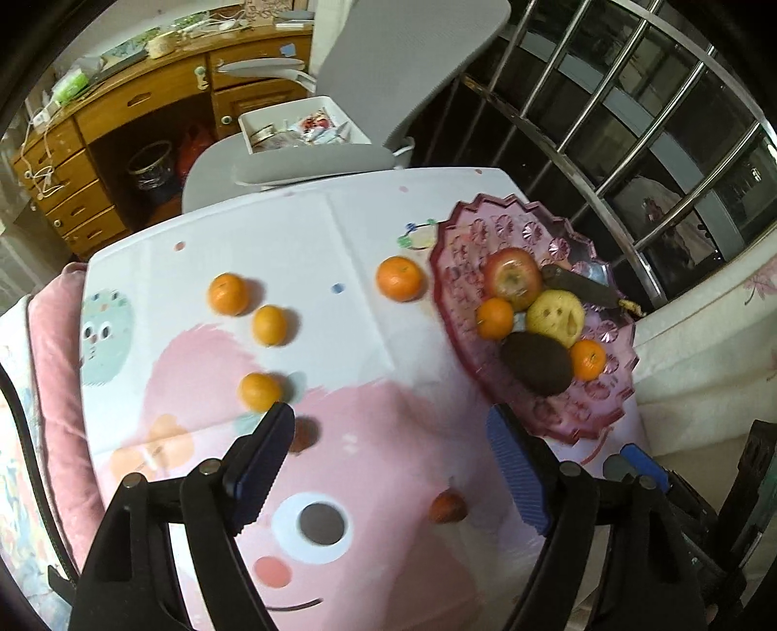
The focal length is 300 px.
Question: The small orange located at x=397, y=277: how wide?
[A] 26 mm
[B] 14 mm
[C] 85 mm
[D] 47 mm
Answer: D

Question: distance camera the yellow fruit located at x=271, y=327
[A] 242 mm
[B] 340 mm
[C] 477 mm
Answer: A

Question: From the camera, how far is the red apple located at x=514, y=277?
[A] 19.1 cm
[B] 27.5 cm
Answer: B

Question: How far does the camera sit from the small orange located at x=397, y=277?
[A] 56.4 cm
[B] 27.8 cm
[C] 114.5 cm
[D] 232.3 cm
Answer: B

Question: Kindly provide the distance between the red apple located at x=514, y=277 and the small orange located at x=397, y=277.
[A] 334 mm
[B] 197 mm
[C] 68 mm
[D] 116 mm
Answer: D

